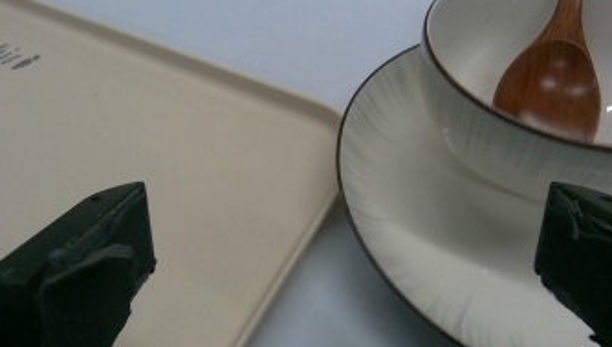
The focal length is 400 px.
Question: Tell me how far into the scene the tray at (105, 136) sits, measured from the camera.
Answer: 23.9 cm.

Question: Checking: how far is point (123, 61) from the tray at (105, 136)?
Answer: 6.9 cm.

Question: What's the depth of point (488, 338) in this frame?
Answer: 13.9 cm.

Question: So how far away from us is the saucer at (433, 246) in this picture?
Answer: 17.6 cm.

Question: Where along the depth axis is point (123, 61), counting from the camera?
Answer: 27.8 cm.

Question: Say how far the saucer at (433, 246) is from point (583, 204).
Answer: 10.3 cm.

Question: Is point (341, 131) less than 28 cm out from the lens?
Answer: Yes.

